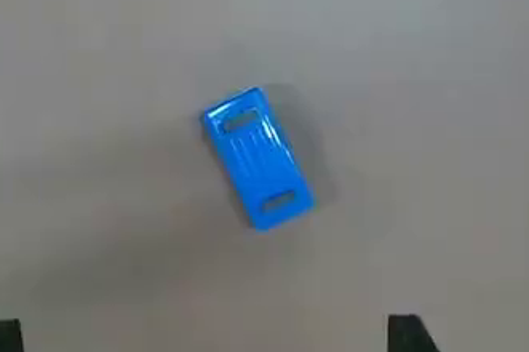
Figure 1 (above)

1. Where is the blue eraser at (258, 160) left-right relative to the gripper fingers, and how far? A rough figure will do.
Right by 0.02 m
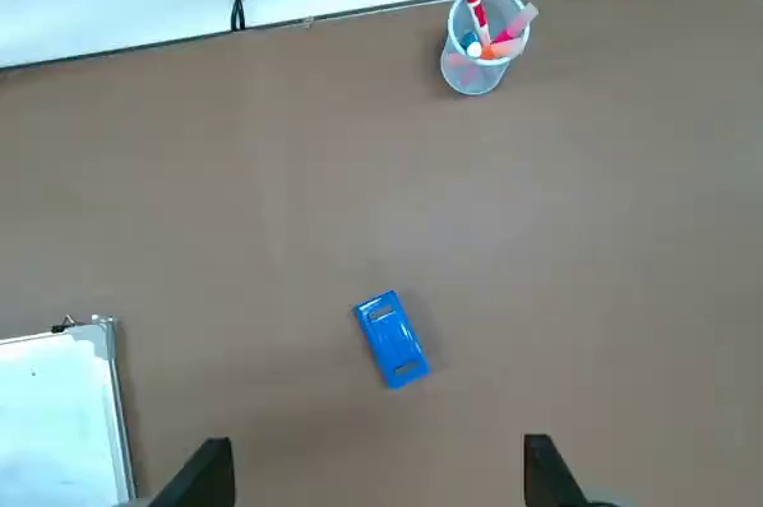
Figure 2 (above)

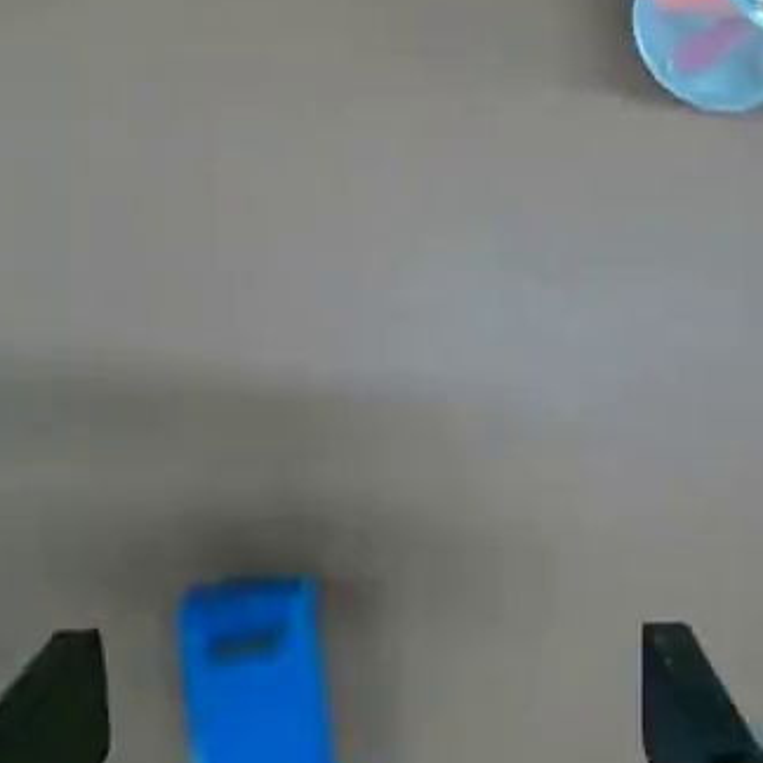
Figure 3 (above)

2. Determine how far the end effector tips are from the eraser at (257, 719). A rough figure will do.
0.23 m
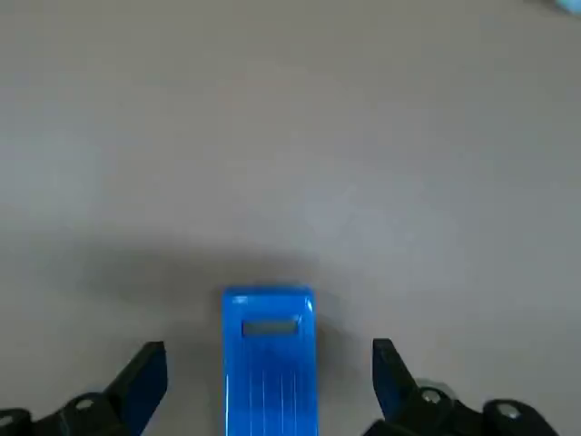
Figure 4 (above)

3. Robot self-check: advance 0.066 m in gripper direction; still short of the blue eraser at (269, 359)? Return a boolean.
False
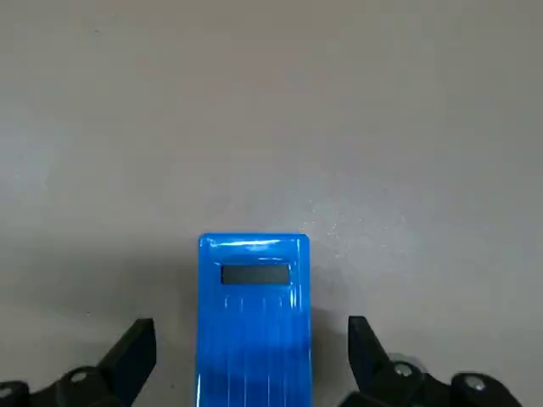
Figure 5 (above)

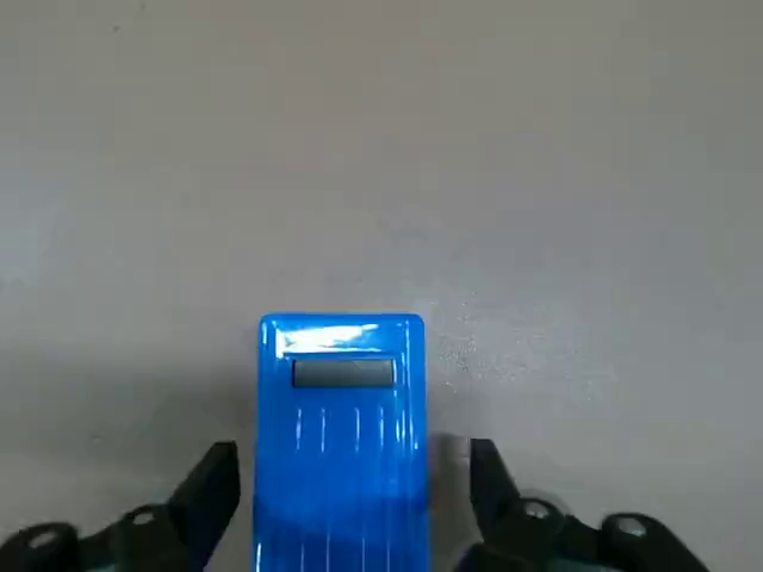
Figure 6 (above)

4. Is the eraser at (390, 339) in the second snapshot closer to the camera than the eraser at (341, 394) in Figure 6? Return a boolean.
False
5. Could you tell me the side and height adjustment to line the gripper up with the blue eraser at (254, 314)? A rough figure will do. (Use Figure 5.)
Right by 0.00 m; up by 0.01 m
